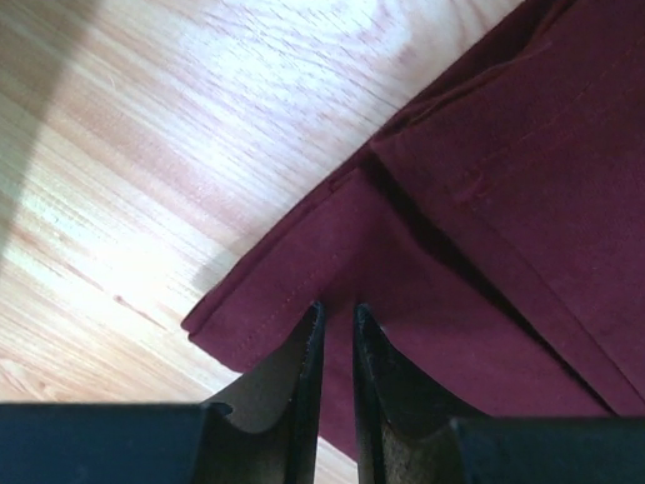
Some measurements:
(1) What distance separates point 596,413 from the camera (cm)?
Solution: 14.5 centimetres or so.
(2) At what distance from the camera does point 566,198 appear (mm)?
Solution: 111 millimetres.
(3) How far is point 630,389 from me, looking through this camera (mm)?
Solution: About 137 millimetres from the camera.
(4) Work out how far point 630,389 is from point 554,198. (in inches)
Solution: Approximately 2.7 inches.
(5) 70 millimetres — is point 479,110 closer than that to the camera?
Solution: no
